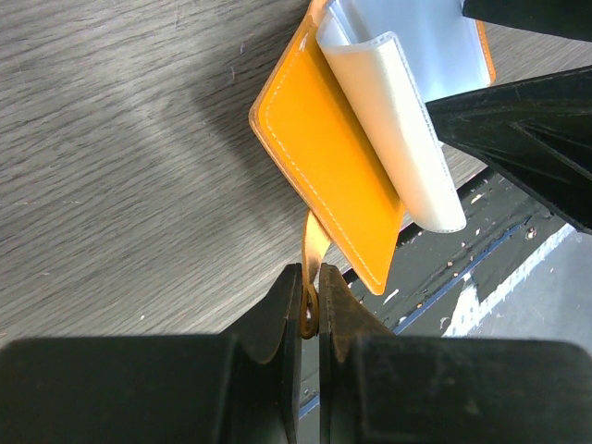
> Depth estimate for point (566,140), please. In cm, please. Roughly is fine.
13 cm
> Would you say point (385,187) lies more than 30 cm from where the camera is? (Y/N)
N
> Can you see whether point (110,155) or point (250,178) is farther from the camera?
point (250,178)
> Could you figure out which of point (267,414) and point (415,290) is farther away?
point (415,290)
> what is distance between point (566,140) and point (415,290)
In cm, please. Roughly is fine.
15 cm
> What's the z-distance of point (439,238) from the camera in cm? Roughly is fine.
26 cm
